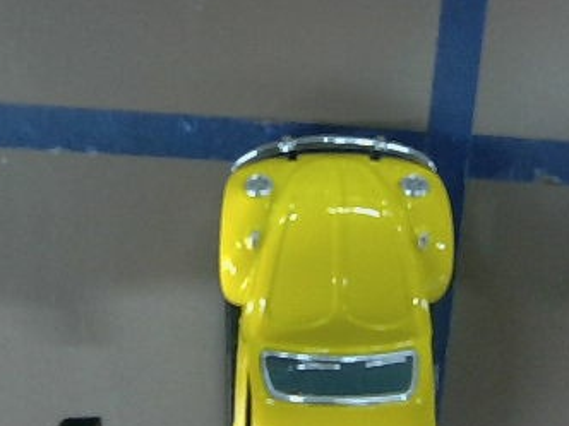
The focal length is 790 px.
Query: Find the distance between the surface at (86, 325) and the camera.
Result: 186mm
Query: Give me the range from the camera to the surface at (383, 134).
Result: 174mm
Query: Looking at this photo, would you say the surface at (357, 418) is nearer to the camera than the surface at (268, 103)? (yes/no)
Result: yes
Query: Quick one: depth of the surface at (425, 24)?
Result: 168mm
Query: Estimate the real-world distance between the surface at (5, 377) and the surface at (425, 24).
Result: 125mm
